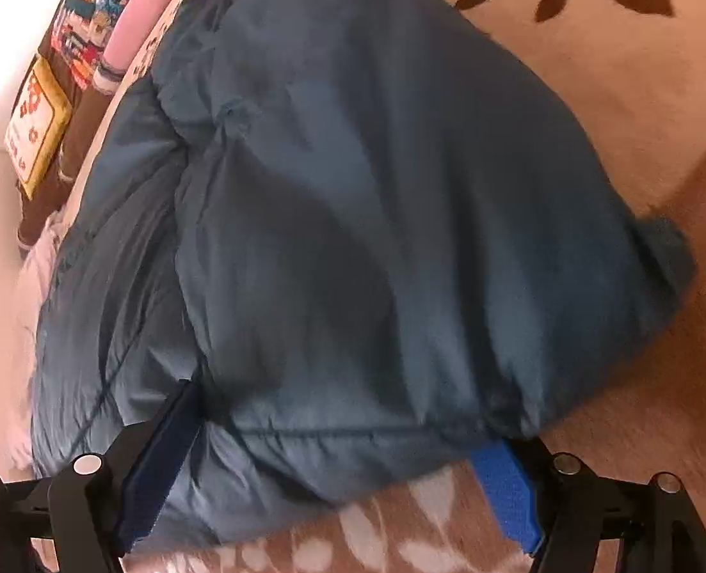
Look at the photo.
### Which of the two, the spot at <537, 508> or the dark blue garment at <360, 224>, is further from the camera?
the dark blue garment at <360, 224>

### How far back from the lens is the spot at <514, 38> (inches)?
4.5 in

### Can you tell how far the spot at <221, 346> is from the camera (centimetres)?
12.7 cm

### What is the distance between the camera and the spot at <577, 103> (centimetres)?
9.9 cm

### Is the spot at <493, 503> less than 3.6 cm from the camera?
no

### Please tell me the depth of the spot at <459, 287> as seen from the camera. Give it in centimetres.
9.0 cm

